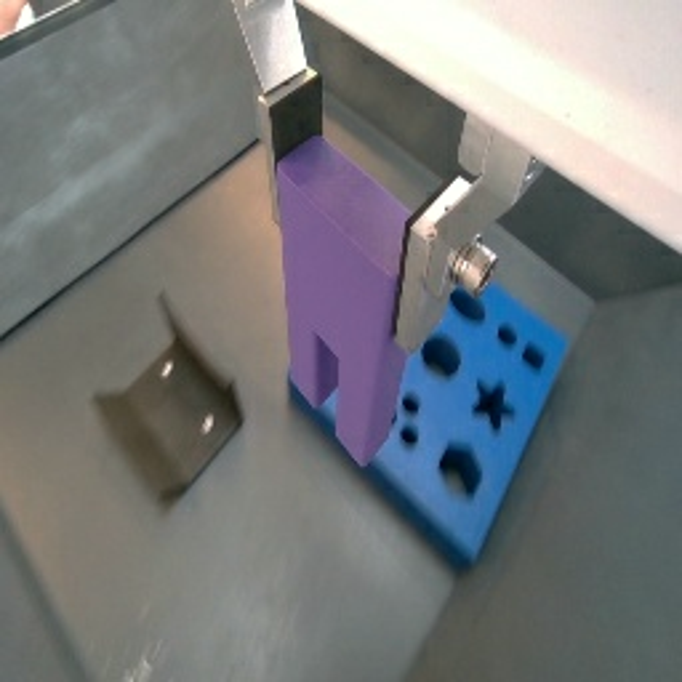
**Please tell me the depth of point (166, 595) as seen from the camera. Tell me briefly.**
I'd estimate 15.6 inches.

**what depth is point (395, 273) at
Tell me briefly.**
Somewhere near 4.5 inches.

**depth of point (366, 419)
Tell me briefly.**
It's 6.3 inches away.

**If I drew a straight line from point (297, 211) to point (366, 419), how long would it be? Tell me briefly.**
My estimate is 2.5 inches.

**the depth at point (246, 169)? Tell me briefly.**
It's 25.3 inches away.

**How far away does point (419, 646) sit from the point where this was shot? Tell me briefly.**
About 15.3 inches from the camera.

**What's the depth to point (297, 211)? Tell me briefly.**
It's roughly 5.3 inches from the lens.

